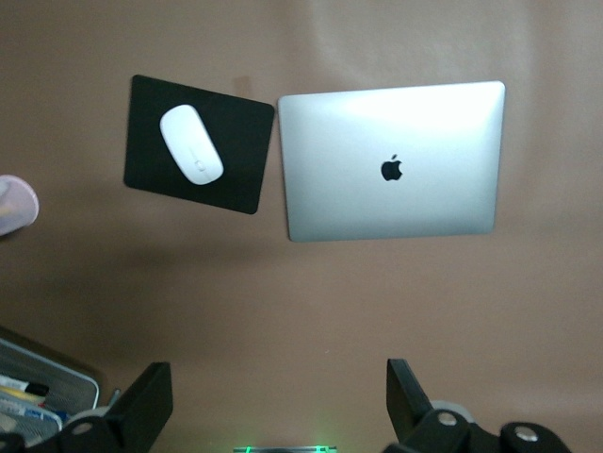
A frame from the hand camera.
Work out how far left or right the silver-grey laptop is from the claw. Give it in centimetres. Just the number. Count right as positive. 13.2
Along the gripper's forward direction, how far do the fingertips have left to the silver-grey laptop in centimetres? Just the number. 36.6
